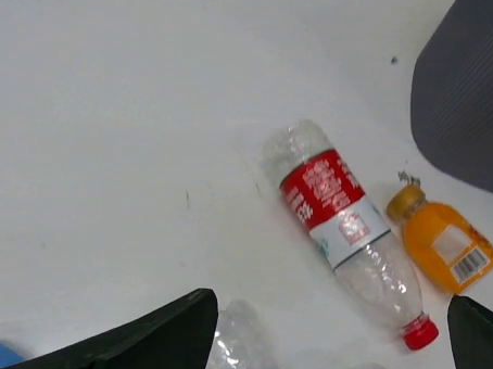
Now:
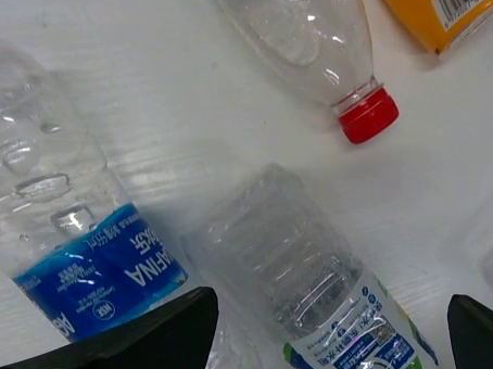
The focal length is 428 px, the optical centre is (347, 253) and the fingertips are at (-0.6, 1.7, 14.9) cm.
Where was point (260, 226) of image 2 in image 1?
out of view
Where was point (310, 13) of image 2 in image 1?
[384, 275]
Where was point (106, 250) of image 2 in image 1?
out of view
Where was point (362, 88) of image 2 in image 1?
[417, 318]
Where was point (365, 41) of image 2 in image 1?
[417, 291]
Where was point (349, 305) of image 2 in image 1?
out of view
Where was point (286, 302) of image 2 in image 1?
out of view
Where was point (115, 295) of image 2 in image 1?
out of view
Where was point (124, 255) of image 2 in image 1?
out of view
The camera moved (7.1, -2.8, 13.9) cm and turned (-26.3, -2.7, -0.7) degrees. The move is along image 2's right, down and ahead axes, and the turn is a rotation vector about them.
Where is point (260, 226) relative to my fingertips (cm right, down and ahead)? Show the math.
Same point in image 1: out of view, so can't triangulate
Depth by eye ≈ 19.0 cm
Right of the camera = (x - centre x) * depth / focal length = (260 - 347) * 19.0 / 428 = -3.9 cm
Down from the camera = (y - centre y) * depth / focal length = (226 - 253) * 19.0 / 428 = -1.2 cm
From the fingertips = (right, down, depth) - fingertips = (-3.9, -1.2, 19.0) - (-0.6, 1.7, 14.9) = (-3.3, -2.9, 4.1) cm
Is that point where the fingertips would close? no
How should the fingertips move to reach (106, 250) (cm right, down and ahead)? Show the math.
Same point in image 1: out of view, so can't triangulate
Depth by eye ≈ 17.1 cm
Right of the camera = (x - centre x) * depth / focal length = (106 - 347) * 17.1 / 428 = -9.6 cm
Down from the camera = (y - centre y) * depth / focal length = (250 - 253) * 17.1 / 428 = -0.1 cm
From the fingertips = (right, down, depth) - fingertips = (-9.6, -0.1, 17.1) - (-0.6, 1.7, 14.9) = (-9.0, -1.8, 2.2) cm
Is that point where the fingertips would close? no
